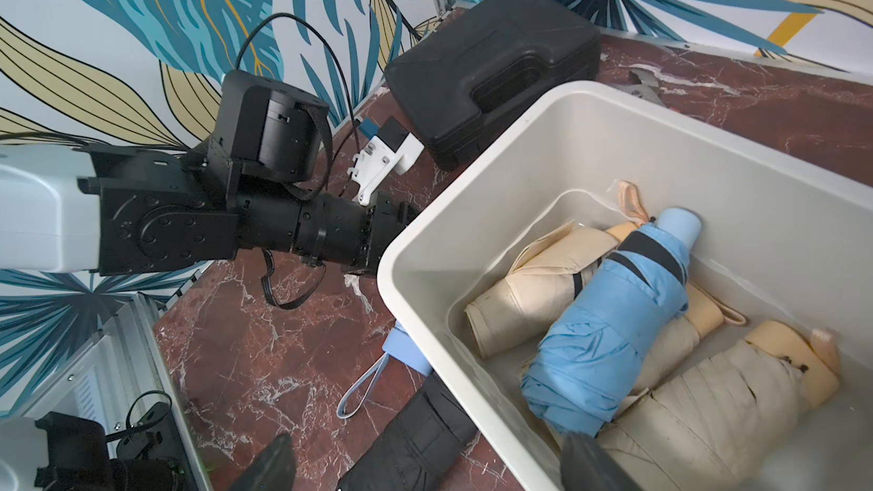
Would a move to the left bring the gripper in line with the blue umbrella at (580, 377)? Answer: no
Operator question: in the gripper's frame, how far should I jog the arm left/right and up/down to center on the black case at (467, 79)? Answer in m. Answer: 0.043 meters right, then 0.065 meters up
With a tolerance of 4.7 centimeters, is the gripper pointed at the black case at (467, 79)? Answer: no
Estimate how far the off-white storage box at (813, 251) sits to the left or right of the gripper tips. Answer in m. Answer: 0.222 meters right
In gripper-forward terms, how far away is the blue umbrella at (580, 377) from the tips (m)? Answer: 0.107 meters
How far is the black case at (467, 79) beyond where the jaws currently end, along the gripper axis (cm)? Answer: 41.7 centimeters
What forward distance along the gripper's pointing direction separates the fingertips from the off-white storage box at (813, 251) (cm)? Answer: 12.3 centimeters
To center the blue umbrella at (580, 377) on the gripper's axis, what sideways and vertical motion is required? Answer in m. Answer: 0.095 meters right, then 0.082 meters down
